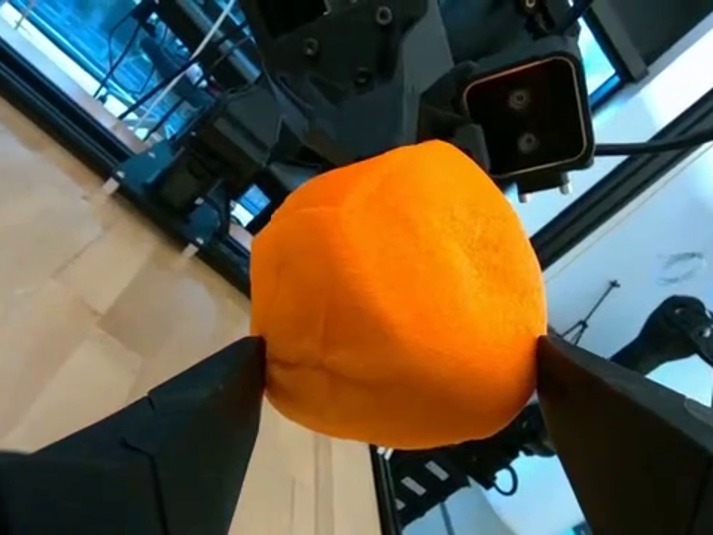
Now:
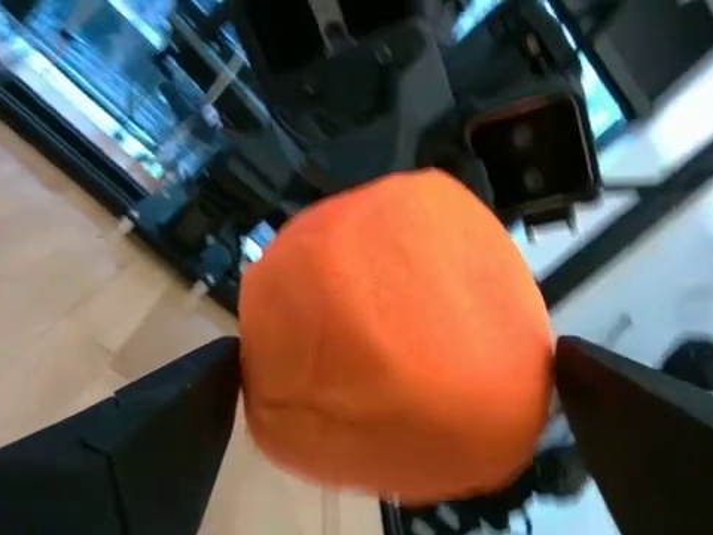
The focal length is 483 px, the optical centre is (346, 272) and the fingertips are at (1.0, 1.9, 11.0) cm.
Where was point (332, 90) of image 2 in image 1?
[330, 52]
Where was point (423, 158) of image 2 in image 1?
[421, 124]
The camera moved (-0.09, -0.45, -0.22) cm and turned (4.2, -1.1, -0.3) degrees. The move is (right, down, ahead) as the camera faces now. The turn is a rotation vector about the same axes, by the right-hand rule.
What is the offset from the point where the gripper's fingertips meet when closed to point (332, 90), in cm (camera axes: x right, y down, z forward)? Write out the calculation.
Match in image 1: (330, 52)
Lens distortion: small
Without the rotation = (330, 52) rotated by (-4.2, 1.1, 0.3) degrees = (341, 93)
Shift in x = 341 − 332 = 9 px, too small to triangulate
Depth ≈ 18.6 cm
Right of the camera = (x − centre x) × depth / focal length = (332 − 346) × 18.6 / 483 = -0.5 cm
Down from the camera = (y − centre y) × depth / focal length = (90 − 272) × 18.6 / 483 = -7.0 cm
From the fingertips = (right, down, depth) − fingertips = (-0.5, -7.0, 18.6) − (1.0, 1.9, 11.0) = (-1.5, -8.9, 7.6) cm
Between the fingers? no
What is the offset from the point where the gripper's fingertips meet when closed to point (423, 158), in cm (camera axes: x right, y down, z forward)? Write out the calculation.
Match in image 1: (421, 124)
Lens distortion: small
Without the rotation = (421, 124) rotated by (-4.2, 1.1, 0.3) degrees = (430, 162)
Shift in x = 430 − 423 = 7 px, too small to triangulate
Depth ≈ 18.2 cm
Right of the camera = (x − centre x) × depth / focal length = (423 − 346) × 18.2 / 483 = 2.9 cm
Down from the camera = (y − centre y) × depth / focal length = (158 − 272) × 18.2 / 483 = -4.3 cm
From the fingertips = (right, down, depth) − fingertips = (2.9, -4.3, 18.2) − (1.0, 1.9, 11.0) = (1.9, -6.2, 7.2) cm
Between the fingers? no
